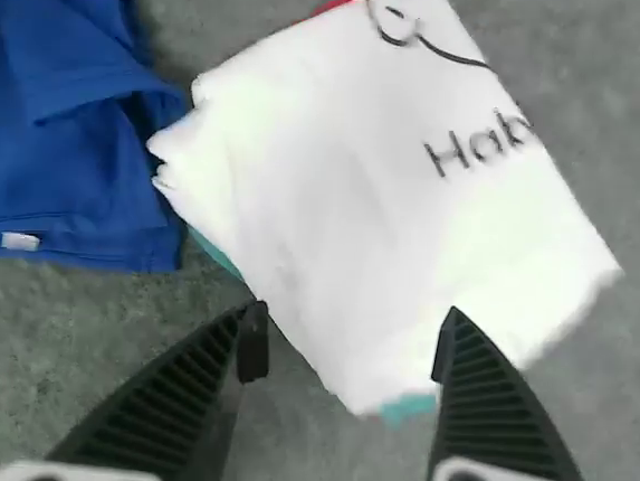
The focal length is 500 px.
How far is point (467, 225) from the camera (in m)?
0.23
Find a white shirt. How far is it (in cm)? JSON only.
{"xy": [382, 223], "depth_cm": 21.9}
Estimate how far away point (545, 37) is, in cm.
32.3
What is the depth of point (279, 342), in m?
0.28
